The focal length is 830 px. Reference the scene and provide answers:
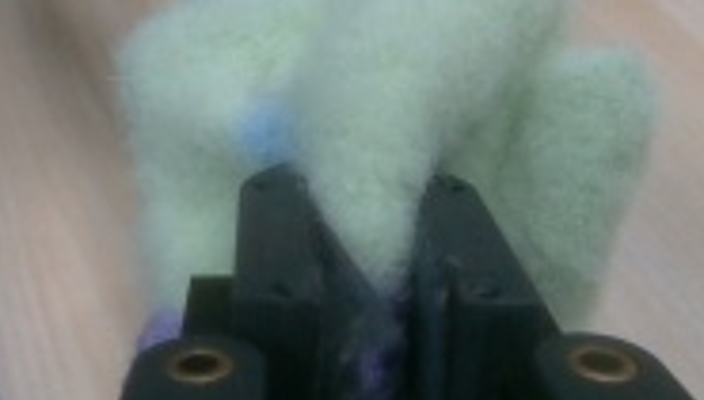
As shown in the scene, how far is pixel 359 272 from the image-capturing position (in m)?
0.09

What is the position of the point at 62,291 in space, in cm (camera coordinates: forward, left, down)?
(19.4, 7.0, 2.2)

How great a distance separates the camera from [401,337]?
0.09 m

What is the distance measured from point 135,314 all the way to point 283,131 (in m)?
0.11

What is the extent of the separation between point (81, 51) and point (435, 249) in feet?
0.61

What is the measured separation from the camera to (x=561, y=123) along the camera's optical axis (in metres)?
0.11

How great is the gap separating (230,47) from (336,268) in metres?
0.03

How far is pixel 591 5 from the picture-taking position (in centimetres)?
22.2

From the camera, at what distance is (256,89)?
0.313ft

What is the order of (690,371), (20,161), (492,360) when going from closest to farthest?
1. (492,360)
2. (690,371)
3. (20,161)

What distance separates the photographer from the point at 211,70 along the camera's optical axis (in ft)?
0.32

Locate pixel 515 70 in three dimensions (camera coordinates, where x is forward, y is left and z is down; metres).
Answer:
(0.100, -0.019, -0.015)

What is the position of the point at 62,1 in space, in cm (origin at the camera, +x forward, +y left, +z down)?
(24.8, 9.0, -6.2)

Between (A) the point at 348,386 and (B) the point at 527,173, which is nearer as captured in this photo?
(A) the point at 348,386

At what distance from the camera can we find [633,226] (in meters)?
0.19

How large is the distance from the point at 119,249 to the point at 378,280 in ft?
0.42

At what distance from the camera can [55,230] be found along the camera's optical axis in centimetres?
20.4

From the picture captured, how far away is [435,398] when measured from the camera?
0.08 meters

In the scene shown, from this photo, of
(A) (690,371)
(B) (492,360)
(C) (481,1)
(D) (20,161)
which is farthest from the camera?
(D) (20,161)

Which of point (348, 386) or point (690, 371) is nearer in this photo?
point (348, 386)

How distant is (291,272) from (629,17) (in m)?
0.17

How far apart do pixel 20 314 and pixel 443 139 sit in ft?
0.45

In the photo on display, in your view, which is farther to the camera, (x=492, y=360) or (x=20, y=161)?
(x=20, y=161)
